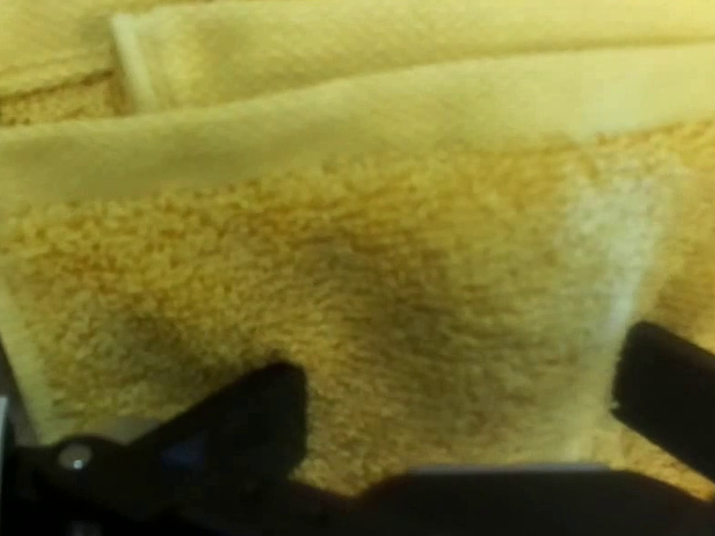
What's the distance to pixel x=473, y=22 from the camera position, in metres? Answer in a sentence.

Pixel x=473, y=22 has a depth from the camera of 0.118 m.

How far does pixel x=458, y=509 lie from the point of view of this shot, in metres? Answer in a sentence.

Seen from the camera, pixel x=458, y=509 lies at a depth of 0.086 m.

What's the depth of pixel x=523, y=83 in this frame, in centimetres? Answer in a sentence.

The distance from the camera to pixel x=523, y=83 is 12.1 cm.

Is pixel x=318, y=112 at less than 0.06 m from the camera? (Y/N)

N

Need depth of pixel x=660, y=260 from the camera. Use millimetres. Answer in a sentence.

The range from the camera to pixel x=660, y=260 is 140 mm.

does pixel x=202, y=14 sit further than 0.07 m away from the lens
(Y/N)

Y

